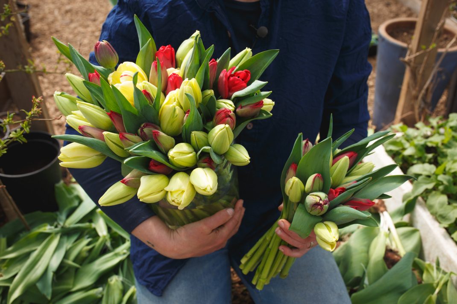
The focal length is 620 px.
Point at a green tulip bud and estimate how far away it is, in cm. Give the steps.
Pixel: (80, 156)
Endpoints: (59, 154), (105, 157)
Size in pixels = √((105 - 59)² + (157 - 154)²) = 46 px
Real size ≈ 6.9 cm
Depth = focal length × real size / size in pixels = 620 × 6.9 / 46 = 93.0 cm
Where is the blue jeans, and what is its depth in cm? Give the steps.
Pixel: (217, 283)
Endpoints: (136, 286), (341, 279)
Size in pixels = √((341 - 136)² + (286 - 279)²) = 205 px
Real size ≈ 42.7 cm
Depth = focal length × real size / size in pixels = 620 × 42.7 / 205 = 129.1 cm
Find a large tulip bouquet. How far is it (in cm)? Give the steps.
Pixel: (164, 122)
Endpoints: (58, 107), (268, 116)
Size in pixels = √((268 - 58)² + (116 - 107)²) = 210 px
Real size ≈ 30.8 cm
Depth = focal length × real size / size in pixels = 620 × 30.8 / 210 = 90.9 cm
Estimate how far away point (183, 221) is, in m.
1.094
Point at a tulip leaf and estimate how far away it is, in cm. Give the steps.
Pixel: (292, 160)
Endpoints: (282, 196), (302, 134)
Size in pixels = √((302 - 282)² + (196 - 134)²) = 65 px
Real size ≈ 10.6 cm
Depth = focal length × real size / size in pixels = 620 × 10.6 / 65 = 101.1 cm
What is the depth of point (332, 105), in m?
1.351
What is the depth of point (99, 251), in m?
1.604
